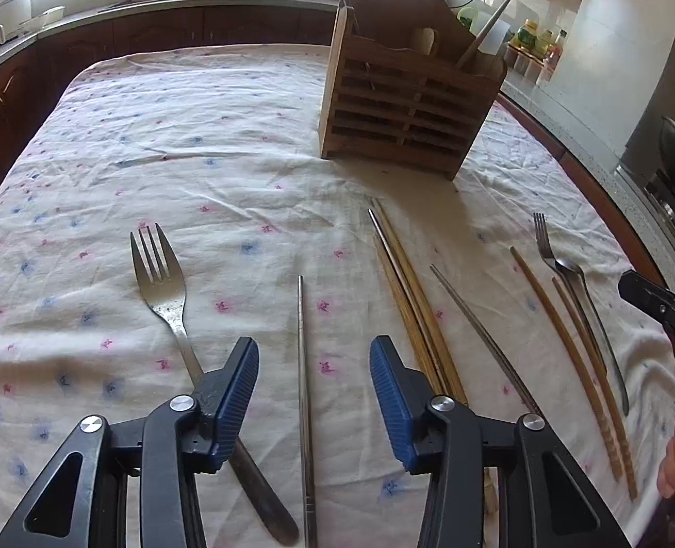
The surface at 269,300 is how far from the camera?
17.7cm

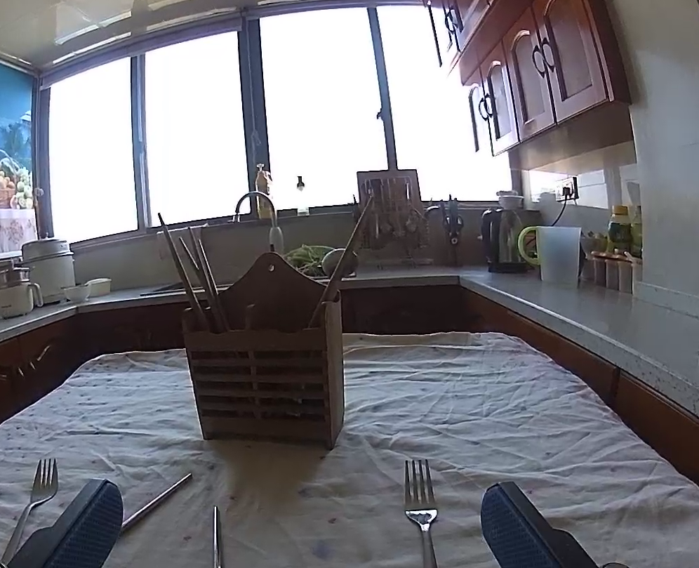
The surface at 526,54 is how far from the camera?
121.6cm

